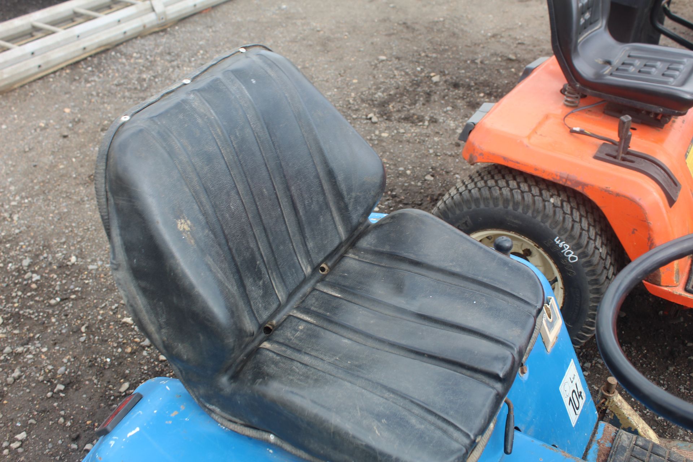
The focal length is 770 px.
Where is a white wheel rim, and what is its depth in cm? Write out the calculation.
Pixel: (528, 255)
Edge pixels: (482, 229), (565, 291)
Span in pixels = √((565 − 482)² + (291 − 229)²) = 104 px
Actual span ≈ 21.0 cm
Distance = focal length × actual span ÷ span in pixels = 770 × 21.0 ÷ 104 = 155.5 cm
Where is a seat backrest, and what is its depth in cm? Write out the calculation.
Pixel: (229, 204)
Edge pixels: (163, 350), (293, 68)
Span in pixels = √((293 − 163)² + (350 − 68)²) = 311 px
Actual span ≈ 47.1 cm
Distance = focal length × actual span ÷ span in pixels = 770 × 47.1 ÷ 311 = 116.6 cm
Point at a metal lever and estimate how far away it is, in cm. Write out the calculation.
Pixel: (509, 428)
Edge pixels: (508, 453), (509, 400)
Span in pixels = √((509 − 508)² + (453 − 400)²) = 53 px
Actual span ≈ 7.8 cm
Distance = focal length × actual span ÷ span in pixels = 770 × 7.8 ÷ 53 = 113.3 cm
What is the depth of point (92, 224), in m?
2.020
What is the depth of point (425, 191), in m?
2.125
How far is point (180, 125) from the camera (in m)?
1.124
